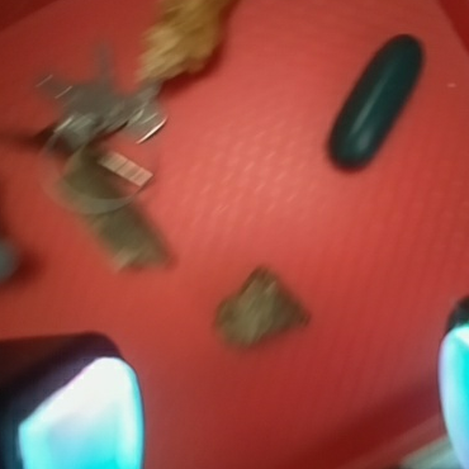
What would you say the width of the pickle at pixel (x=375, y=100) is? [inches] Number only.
1.1

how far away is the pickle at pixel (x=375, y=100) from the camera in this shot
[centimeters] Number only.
21.4

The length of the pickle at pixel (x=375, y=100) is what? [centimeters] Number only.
7.9

